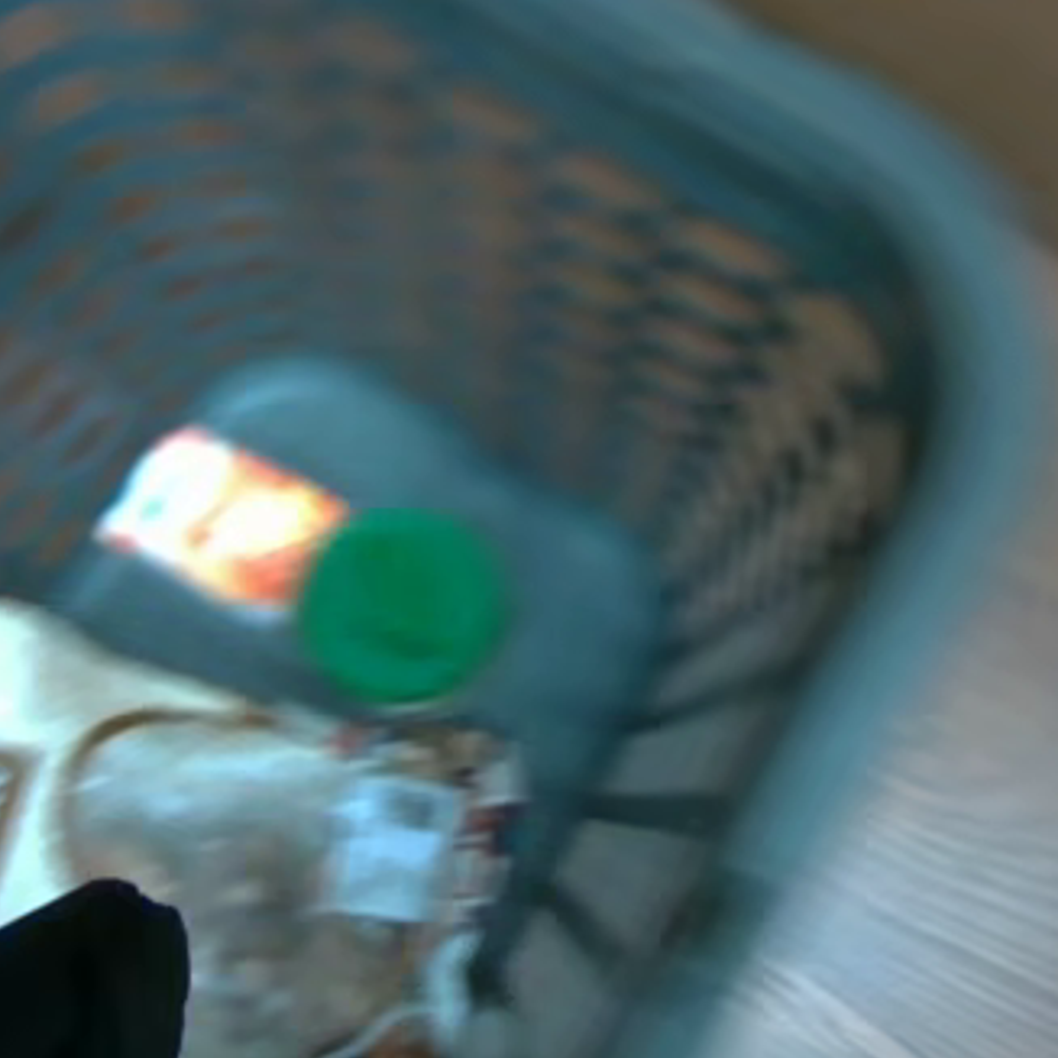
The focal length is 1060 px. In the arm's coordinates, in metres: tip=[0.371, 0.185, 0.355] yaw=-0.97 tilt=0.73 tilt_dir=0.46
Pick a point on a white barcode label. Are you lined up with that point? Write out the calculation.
White barcode label: pixel (396, 813)
Spot straight below the gripper: (558, 888)
Gap right in the image ≈ -0.059 m
Gap up in the image ≈ 0.026 m
Image right, in the arm's axes = (cos(yaw), sin(yaw)) = (cos(-0.97), sin(-0.97)) = (0.565, -0.825)
Image up, in the arm's axes = (-sin(yaw), cos(yaw)) = (0.825, 0.565)
Move = gap right · image right + gap up · image up = -0.059 · (0.565, -0.825) + 0.026 · (0.825, 0.565) = (-0.012, 0.063) m
New position = tip + move = (0.371, 0.185) + (-0.012, 0.063) = (0.359, 0.248) m
Distance to move = √((-0.012)² + 0.063²) = 0.064 m
Lined up (within 0.02 m)? 0.064 ≥ 0.02, so no
